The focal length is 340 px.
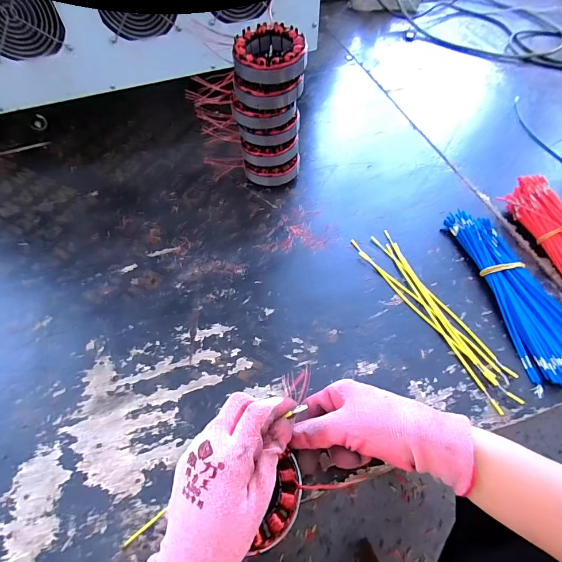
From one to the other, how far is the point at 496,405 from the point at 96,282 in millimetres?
481

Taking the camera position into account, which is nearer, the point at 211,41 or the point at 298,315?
the point at 298,315

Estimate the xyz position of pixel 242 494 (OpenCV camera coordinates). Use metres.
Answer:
(-0.026, 0.145, 0.229)

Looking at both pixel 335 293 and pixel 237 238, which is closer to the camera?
pixel 335 293

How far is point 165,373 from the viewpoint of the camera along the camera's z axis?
0.367 meters

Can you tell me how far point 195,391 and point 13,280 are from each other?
0.295m

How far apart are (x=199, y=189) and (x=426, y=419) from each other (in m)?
0.443

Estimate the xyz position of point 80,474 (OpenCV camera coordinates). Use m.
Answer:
(-0.186, 0.179, 0.312)

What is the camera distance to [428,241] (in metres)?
0.463

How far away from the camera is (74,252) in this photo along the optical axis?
18.43 inches

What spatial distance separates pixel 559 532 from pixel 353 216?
1.255ft

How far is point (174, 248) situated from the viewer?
46.6cm

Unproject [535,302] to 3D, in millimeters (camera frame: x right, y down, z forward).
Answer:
(291, 25, 385)

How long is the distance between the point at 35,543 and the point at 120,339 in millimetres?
188

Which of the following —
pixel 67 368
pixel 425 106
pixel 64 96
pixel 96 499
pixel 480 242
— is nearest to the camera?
pixel 96 499

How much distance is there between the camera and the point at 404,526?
29.09 inches

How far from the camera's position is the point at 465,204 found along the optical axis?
49.3 cm

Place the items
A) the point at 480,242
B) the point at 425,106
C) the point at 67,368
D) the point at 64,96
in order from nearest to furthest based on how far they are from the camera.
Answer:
the point at 67,368, the point at 480,242, the point at 64,96, the point at 425,106

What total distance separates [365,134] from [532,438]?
2.682 feet

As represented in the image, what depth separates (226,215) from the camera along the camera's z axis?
1.646 feet

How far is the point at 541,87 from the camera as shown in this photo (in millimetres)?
659

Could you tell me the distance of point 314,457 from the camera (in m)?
0.289

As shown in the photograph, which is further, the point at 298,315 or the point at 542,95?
the point at 542,95
